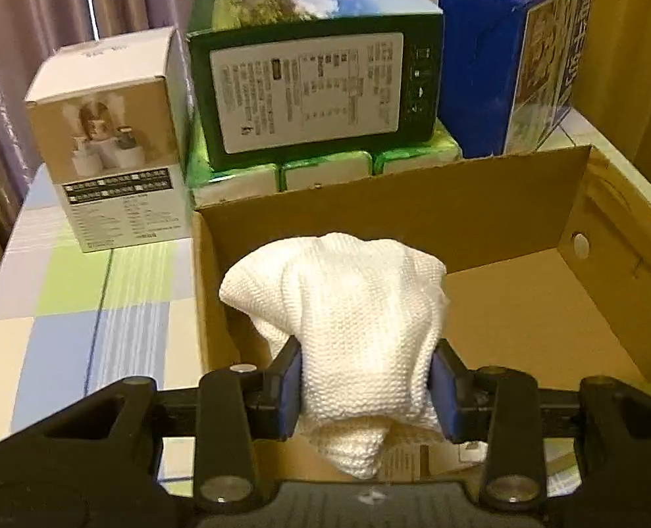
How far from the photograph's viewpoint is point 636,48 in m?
0.649

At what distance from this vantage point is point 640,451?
6.1 cm

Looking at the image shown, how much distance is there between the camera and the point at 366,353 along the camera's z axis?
5.20 inches

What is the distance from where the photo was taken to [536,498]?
0.058 metres

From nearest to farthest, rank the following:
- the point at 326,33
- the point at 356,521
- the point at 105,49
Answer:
the point at 356,521, the point at 326,33, the point at 105,49

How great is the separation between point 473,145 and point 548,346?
0.226 metres

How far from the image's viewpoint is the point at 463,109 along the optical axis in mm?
472

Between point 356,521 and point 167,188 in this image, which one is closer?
point 356,521

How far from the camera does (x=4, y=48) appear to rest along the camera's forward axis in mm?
1115

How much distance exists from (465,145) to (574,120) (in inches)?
10.78

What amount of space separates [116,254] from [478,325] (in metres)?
0.362

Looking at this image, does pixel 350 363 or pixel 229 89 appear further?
pixel 229 89

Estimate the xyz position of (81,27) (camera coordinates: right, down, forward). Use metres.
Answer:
(-0.692, -0.633, 1.126)

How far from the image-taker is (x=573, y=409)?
0.089m

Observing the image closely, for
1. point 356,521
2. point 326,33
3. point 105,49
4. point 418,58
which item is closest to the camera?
point 356,521

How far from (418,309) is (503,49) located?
36.3cm

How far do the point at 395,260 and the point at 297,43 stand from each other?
253mm

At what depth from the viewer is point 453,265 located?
1.440ft

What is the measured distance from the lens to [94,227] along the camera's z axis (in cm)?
45.9

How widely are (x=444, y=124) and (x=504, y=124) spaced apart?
0.069 m

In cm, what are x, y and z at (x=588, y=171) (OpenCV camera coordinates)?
(22.9, -7.9, 38.0)

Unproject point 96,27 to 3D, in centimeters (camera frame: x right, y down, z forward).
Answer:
(-65.2, -63.7, 114.2)

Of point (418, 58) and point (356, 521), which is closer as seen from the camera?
point (356, 521)
